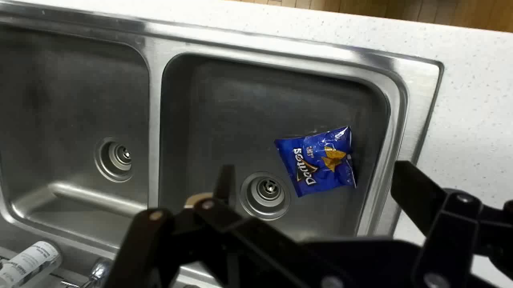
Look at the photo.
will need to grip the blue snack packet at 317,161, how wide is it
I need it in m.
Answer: I'd put it at 0.124 m.
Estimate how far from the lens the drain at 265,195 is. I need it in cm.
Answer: I'd say 66.9 cm.
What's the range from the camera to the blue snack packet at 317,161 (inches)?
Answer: I'd estimate 21.3 in.
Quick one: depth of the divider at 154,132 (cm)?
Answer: Estimated at 51.2 cm.
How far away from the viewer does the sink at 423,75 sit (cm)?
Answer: About 38.0 cm.
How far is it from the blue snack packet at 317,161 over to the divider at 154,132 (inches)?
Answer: Best guess: 11.7 in.
